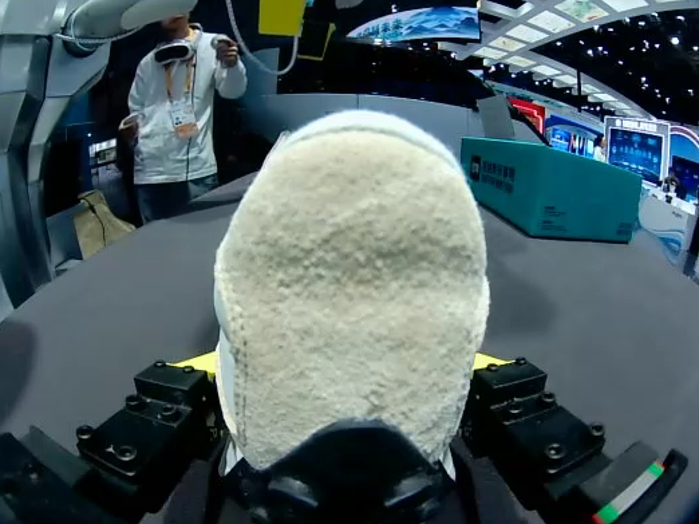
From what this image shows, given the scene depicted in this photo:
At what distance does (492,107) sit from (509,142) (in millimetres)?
447

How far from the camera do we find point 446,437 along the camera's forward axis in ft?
0.196

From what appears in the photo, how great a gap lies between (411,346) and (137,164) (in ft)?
4.170

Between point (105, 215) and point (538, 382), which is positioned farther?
point (105, 215)

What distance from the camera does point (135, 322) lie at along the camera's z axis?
0.551 feet

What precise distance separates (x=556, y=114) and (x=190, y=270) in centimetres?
579.7

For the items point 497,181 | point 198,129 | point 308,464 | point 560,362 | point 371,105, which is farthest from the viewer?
point 371,105

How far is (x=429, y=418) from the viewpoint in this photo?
0.058 m

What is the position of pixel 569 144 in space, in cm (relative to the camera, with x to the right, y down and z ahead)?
(411.0, -209.8, 372.8)

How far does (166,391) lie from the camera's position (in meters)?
0.062

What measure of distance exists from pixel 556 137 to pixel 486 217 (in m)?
5.231

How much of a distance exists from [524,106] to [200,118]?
16.119 feet

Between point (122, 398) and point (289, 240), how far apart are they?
0.490 feet

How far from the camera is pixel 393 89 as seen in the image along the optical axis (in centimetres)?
222.4

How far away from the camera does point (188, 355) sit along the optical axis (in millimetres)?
148

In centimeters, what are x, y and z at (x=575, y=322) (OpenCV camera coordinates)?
(18.9, 5.3, 17.9)

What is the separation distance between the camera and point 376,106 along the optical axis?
2.229 m

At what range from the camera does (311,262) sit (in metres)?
0.056

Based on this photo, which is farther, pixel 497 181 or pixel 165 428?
pixel 497 181

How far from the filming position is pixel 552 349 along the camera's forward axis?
0.509 ft

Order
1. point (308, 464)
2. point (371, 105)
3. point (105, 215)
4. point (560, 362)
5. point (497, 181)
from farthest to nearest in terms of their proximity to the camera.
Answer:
point (371, 105) → point (105, 215) → point (497, 181) → point (560, 362) → point (308, 464)

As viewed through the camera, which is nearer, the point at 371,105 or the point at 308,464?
the point at 308,464

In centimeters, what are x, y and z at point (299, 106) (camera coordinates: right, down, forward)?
(-44.4, -138.8, 224.1)
